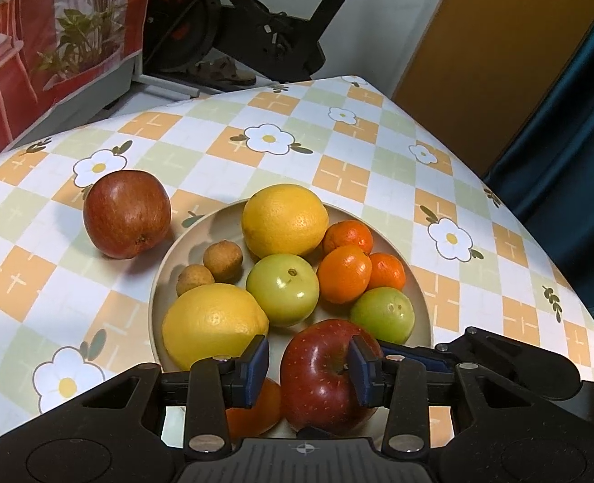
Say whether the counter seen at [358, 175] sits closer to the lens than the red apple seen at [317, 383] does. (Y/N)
N.
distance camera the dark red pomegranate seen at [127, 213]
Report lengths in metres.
About 0.202 m.
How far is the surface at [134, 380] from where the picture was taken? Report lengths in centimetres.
Close to 8.5 cm.
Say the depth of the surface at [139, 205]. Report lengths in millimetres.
Around 207 mm.
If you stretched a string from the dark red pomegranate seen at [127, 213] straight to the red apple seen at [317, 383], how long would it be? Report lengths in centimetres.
15.7 cm
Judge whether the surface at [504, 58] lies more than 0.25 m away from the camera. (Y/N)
Y.
